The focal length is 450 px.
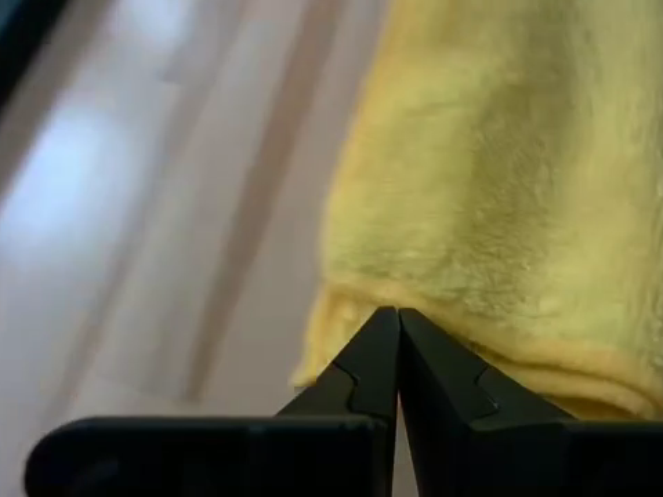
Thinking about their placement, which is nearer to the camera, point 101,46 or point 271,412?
point 271,412

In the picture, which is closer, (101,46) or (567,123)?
(567,123)

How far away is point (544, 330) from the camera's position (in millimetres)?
104

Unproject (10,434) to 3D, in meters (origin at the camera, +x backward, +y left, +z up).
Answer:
(-0.146, 0.100, -0.058)

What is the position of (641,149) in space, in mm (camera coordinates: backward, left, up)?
(-115, -84, 27)

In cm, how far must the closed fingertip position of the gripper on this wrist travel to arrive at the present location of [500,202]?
4.3

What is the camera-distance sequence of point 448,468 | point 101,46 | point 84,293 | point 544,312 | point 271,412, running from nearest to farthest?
point 448,468 < point 544,312 < point 271,412 < point 84,293 < point 101,46

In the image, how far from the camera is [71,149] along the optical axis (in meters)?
0.179

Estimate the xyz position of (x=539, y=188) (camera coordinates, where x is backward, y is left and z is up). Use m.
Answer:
(-0.119, -0.057, 0.017)

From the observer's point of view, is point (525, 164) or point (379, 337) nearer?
point (379, 337)

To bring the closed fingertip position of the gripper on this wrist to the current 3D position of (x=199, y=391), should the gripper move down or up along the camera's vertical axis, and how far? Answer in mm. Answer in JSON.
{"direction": "down", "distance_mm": 22}

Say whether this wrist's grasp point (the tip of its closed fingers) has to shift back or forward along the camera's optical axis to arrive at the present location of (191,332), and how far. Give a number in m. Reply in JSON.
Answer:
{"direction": "forward", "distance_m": 0.034}

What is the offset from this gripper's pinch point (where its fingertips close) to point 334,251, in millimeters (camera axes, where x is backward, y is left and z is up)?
(-1, 17, 19)

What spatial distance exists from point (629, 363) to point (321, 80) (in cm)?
13.0

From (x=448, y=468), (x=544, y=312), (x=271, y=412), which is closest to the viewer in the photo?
(x=448, y=468)

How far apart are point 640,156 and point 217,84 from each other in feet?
0.470

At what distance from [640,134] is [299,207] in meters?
0.102

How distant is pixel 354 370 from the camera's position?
0.071 meters

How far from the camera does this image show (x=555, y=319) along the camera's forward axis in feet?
0.343

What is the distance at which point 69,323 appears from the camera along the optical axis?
154mm

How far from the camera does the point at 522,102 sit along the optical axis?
0.403 ft

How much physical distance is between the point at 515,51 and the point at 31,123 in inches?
7.35

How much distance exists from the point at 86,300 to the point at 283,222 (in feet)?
0.236

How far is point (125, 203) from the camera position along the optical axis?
16.4 centimetres

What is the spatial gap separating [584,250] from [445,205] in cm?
3.8

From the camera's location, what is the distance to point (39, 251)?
0.547 ft

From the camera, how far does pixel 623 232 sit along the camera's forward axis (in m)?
0.109
